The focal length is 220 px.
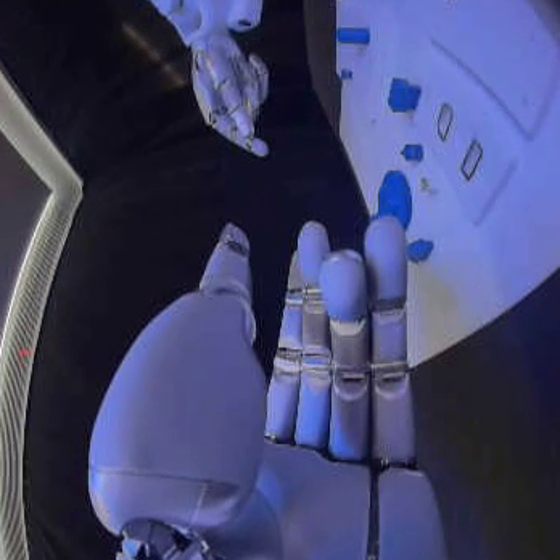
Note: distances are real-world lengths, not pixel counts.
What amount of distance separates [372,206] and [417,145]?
14.7cm

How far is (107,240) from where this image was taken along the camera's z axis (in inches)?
36.38

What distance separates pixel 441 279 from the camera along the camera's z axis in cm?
18.0

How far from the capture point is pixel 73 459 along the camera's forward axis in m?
0.493

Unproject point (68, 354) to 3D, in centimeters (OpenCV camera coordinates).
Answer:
(-98.5, 25.1, 70.1)

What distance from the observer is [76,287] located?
86.8 centimetres

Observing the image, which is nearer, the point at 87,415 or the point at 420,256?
the point at 420,256

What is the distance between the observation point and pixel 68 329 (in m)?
0.764

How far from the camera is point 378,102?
0.757 feet

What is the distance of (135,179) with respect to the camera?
104.3cm

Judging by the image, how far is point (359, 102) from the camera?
0.290 m

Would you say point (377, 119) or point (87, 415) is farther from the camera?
point (87, 415)

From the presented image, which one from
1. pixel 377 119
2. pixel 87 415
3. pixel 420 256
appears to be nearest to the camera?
pixel 420 256

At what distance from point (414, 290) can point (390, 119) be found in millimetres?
159

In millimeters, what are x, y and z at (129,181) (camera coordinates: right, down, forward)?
(-859, -494, 1068)

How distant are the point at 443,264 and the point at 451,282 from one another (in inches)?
0.64

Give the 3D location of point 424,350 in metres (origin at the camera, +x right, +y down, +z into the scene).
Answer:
(0.165, 0.058, 0.217)

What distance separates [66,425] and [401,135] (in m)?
1.236

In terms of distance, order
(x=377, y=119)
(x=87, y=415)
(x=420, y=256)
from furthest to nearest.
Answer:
(x=87, y=415), (x=377, y=119), (x=420, y=256)

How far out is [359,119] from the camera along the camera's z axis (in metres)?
0.310

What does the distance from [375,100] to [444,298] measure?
203 mm

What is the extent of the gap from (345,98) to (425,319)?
0.325m
